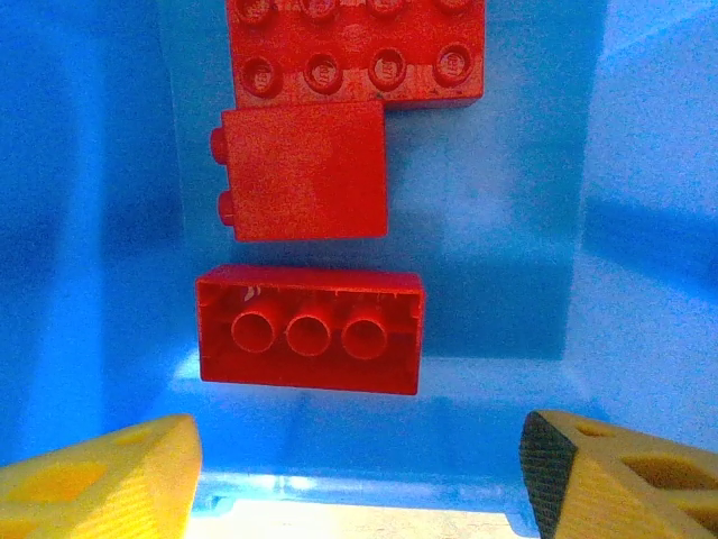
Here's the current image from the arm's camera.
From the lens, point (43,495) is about 6.8 centimeters away.
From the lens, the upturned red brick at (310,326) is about 13.0 centimeters away.
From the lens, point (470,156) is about 13.2 centimeters away.
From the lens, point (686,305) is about 10.5 centimeters away.
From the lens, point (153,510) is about 7.3 centimeters away.
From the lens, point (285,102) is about 11.4 centimeters away.
